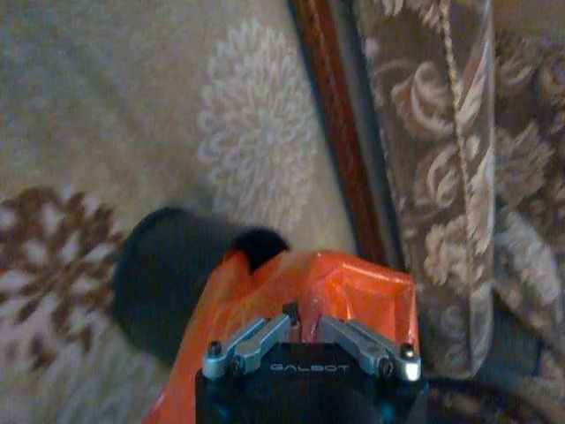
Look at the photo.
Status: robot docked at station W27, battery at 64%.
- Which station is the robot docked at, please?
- The robot is docked at station W27.
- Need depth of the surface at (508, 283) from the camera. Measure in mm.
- approx. 1065 mm
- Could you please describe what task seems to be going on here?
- The gripper seems to be handling an orange plastic bag near a dark bin.
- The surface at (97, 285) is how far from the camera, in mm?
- approx. 486 mm
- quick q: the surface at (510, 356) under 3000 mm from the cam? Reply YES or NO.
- YES
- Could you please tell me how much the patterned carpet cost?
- I can't tell the carpet's price from a photo.
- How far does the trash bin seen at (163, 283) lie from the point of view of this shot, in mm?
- approx. 435 mm
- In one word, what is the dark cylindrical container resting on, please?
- Carpet
